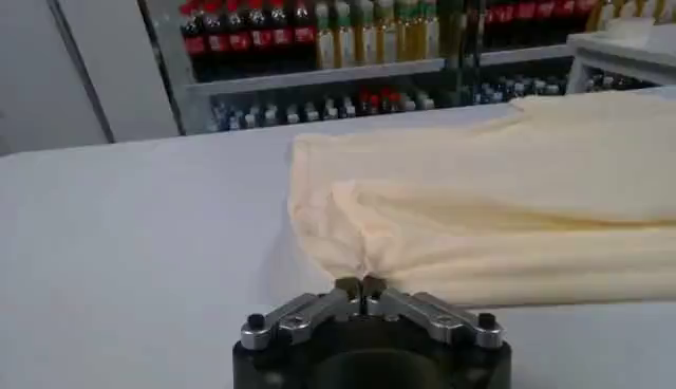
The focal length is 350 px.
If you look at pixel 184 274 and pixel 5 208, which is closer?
pixel 184 274

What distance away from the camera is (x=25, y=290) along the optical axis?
22.7cm

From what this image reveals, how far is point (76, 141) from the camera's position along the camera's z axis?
1.826 meters

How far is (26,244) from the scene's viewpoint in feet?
0.880

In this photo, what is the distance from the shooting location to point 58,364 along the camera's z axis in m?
0.180

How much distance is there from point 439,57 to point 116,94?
60.78 inches

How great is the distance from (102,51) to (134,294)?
6.112 feet

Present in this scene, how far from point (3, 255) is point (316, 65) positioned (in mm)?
1072

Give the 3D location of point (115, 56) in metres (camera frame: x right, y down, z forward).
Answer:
(-1.055, -0.672, 1.631)

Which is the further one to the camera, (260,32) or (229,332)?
(260,32)

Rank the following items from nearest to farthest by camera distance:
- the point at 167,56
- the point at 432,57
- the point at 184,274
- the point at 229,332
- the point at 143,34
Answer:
1. the point at 229,332
2. the point at 184,274
3. the point at 167,56
4. the point at 432,57
5. the point at 143,34

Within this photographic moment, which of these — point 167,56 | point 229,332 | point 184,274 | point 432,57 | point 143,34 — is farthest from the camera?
point 143,34

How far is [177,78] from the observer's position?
44.16 inches

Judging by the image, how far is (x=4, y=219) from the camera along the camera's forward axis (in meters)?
0.301

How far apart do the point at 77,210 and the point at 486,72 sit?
4.320 ft

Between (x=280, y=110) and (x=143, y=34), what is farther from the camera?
(x=143, y=34)

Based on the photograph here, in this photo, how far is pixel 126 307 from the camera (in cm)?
20.9

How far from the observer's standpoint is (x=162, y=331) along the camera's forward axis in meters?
0.192

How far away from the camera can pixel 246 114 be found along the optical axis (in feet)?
4.036

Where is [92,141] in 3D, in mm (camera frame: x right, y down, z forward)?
(-1308, -307, 1832)

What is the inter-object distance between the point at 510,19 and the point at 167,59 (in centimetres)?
112.2

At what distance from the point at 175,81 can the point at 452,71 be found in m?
0.924

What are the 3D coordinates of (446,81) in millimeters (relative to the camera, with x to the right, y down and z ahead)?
(386, -421, 1252)
